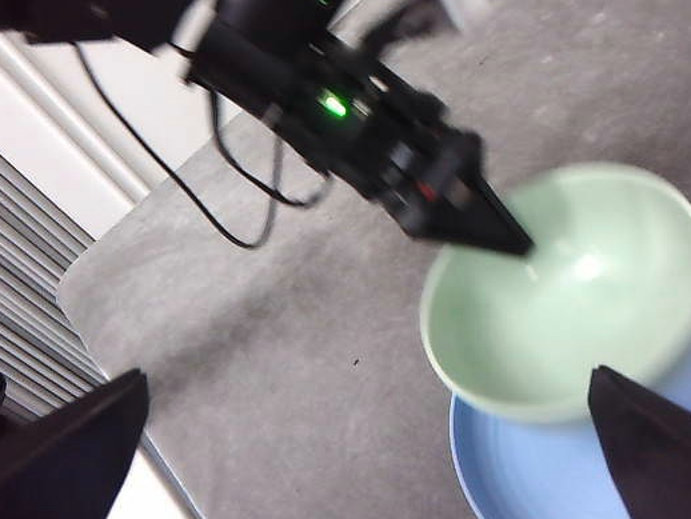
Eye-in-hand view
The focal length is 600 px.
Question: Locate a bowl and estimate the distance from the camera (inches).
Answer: (570, 291), 12.5 inches

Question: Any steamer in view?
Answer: nope

